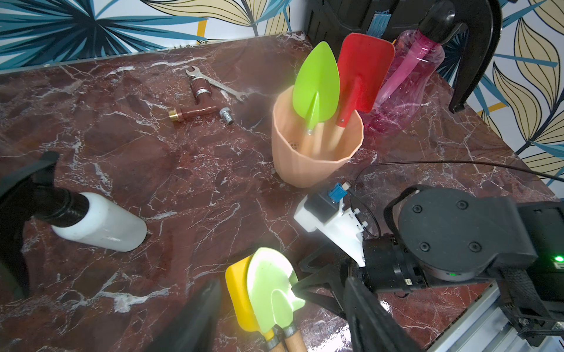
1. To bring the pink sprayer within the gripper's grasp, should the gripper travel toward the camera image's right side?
yes
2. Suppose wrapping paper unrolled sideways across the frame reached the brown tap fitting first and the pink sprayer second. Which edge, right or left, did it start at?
left
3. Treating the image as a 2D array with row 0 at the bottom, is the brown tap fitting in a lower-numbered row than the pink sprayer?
yes
